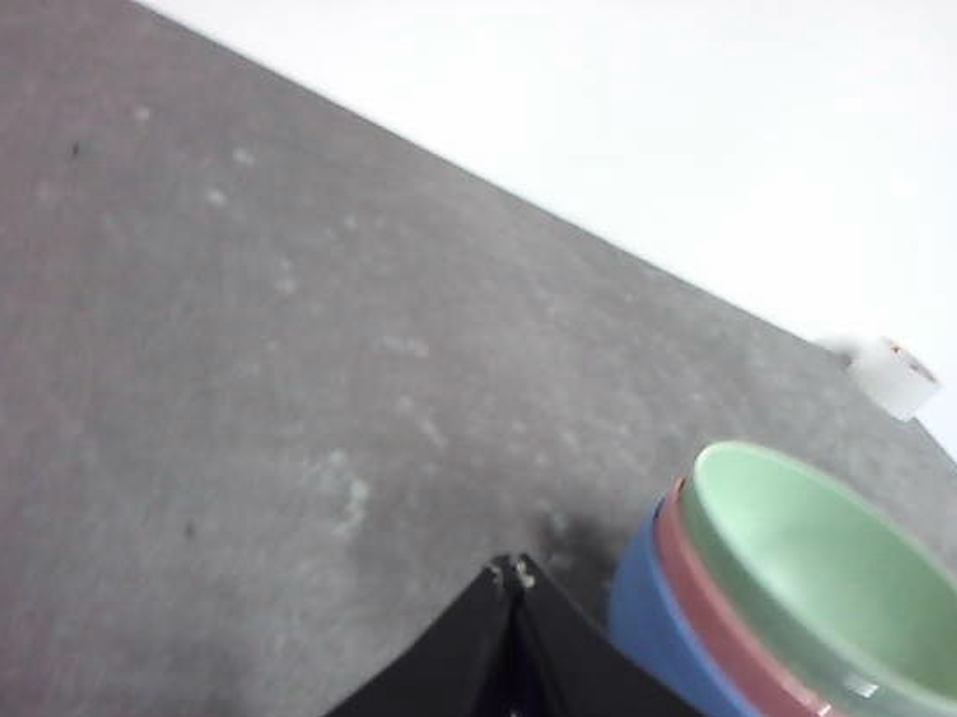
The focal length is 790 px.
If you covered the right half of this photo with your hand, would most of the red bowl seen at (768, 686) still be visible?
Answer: no
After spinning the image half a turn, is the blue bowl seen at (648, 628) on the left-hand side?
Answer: yes
